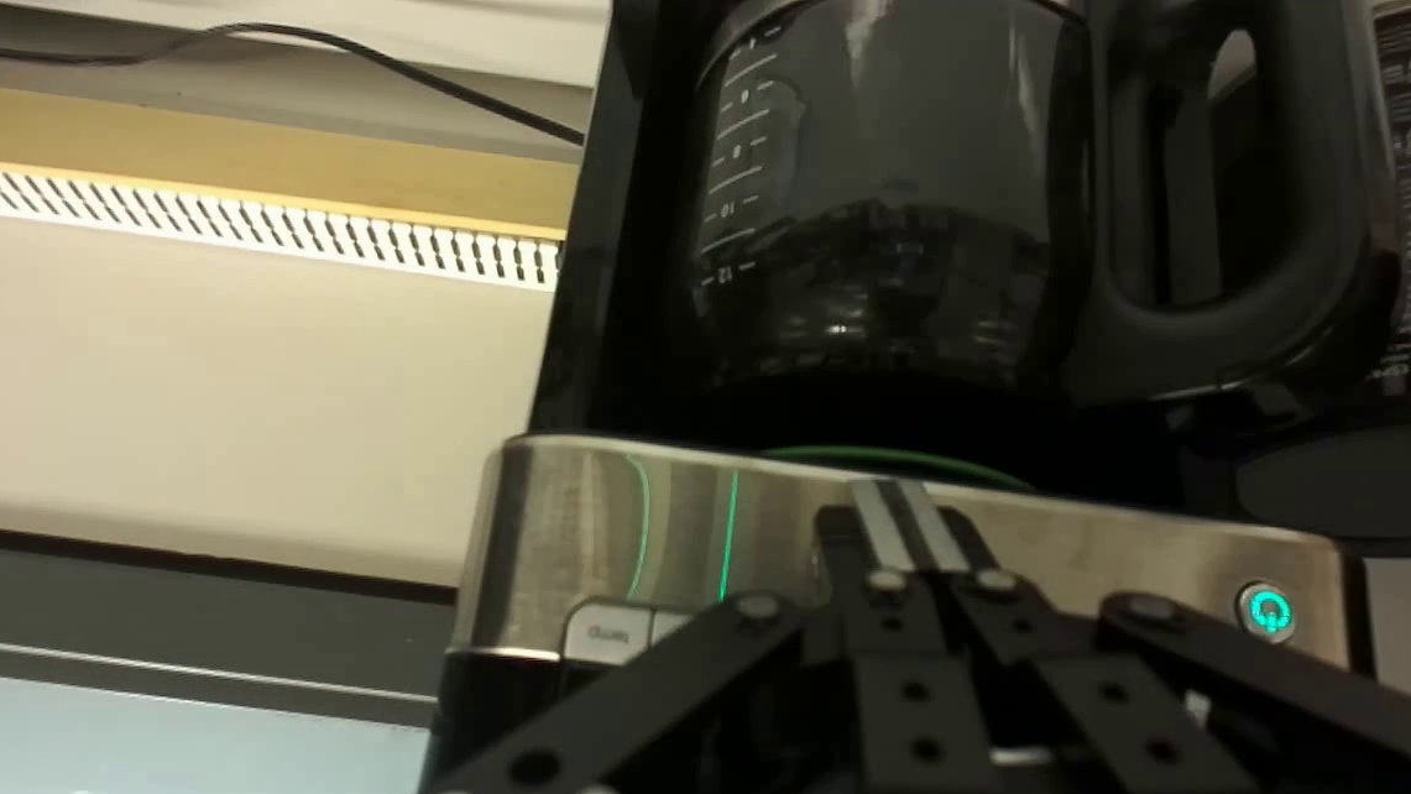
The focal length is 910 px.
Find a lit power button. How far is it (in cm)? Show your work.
Pixel: (1266, 612)
Edge pixels: (1238, 598), (1295, 624)
Apparent span = √((1295 - 1238)² + (624 - 598)²) = 63 px
Physical span ≈ 1.2 cm
Depth = focal length · physical span / apparent span = 910 · 1.2 / 63 = 17.3 cm
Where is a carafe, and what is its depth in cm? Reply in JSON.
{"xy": [889, 184], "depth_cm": 23.8}
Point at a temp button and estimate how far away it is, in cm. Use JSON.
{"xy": [606, 633], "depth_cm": 17.5}
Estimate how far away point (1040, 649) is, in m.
0.110
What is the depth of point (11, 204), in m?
0.565
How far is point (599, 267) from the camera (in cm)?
27.0
